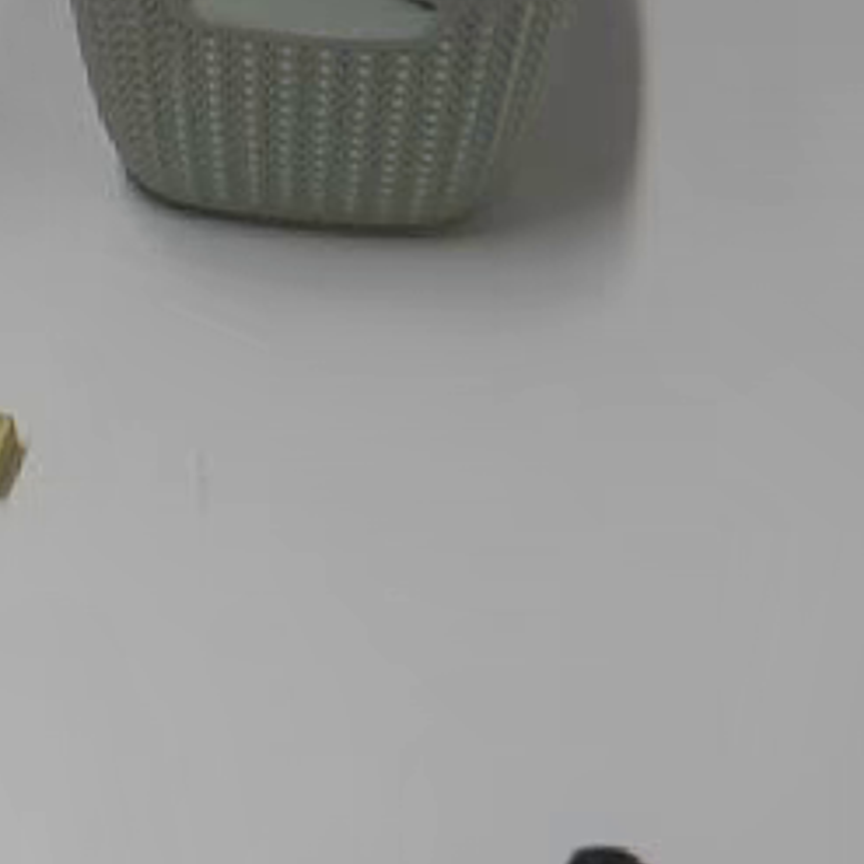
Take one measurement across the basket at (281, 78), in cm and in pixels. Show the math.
Physical size ≈ 12.9 cm
Edges: (82, 43), (550, 43)
Size in the image = 550 - 82 = 468 px
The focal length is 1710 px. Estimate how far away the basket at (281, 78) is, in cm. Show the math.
Depth = focal length × physical size / size in the image = 1710 × 12.9 / 468 = 47.1 cm
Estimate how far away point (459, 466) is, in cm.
45.4
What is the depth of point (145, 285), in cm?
49.7
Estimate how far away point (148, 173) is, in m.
0.51
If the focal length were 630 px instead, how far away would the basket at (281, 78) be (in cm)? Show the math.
Depth = focal length × physical size / size in the image = 630 × 12.9 / 468 = 17.4 cm
